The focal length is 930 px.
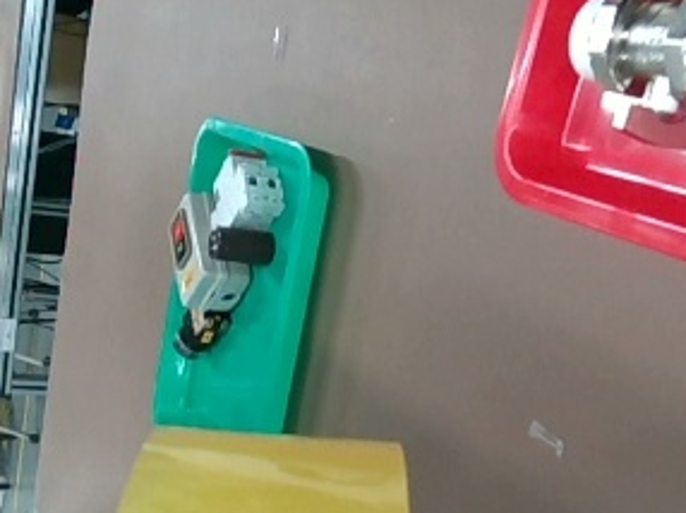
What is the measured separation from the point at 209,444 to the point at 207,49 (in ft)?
2.803

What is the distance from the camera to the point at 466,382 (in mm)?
569

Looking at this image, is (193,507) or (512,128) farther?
(512,128)

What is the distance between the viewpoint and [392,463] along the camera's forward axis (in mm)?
212

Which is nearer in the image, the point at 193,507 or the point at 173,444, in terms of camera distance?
the point at 193,507

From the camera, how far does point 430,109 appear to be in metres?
0.635

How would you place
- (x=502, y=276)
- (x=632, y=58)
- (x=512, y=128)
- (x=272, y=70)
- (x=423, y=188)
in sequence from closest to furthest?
(x=632, y=58) < (x=512, y=128) < (x=502, y=276) < (x=423, y=188) < (x=272, y=70)

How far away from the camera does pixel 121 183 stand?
1.268m

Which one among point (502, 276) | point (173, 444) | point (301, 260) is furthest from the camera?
point (301, 260)

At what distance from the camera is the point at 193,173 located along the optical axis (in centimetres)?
93.4

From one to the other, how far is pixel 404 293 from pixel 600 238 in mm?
181

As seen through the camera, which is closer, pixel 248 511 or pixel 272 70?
pixel 248 511

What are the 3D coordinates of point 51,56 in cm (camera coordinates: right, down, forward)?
(-64.0, -43.4, 208.5)

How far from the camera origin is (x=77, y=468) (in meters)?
1.349

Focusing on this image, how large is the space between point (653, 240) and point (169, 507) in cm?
30.1

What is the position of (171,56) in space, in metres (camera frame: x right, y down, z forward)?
(-0.202, -0.232, 1.124)

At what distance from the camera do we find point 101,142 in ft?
4.506

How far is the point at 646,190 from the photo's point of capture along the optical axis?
453mm

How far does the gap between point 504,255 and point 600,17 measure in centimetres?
15.9

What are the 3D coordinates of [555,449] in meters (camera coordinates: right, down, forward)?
(0.114, 0.104, 0.495)

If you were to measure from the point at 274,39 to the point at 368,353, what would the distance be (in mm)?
336

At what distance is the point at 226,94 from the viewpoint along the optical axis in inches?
37.78

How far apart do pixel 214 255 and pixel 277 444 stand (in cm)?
60.2
